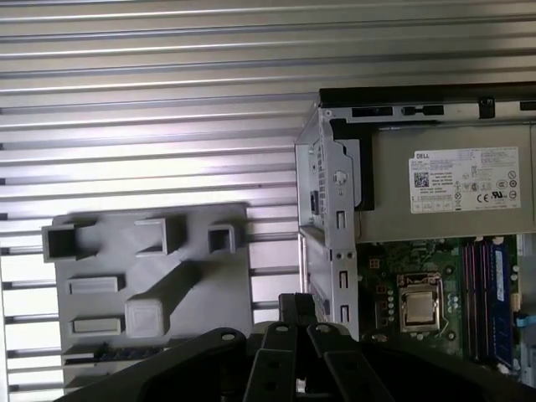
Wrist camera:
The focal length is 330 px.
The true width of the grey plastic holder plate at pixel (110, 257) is 6.0 inches.
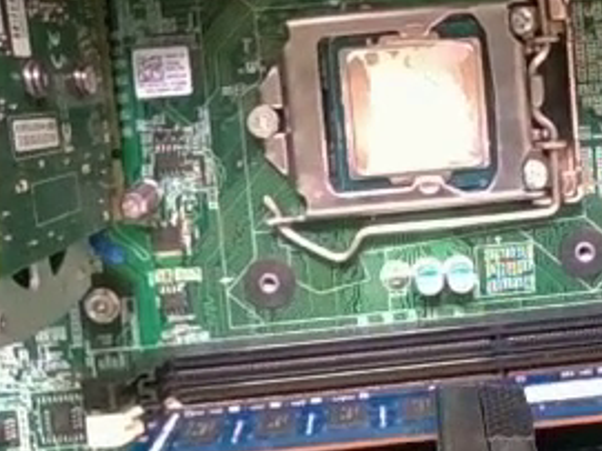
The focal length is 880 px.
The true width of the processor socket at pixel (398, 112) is 2.0 inches.
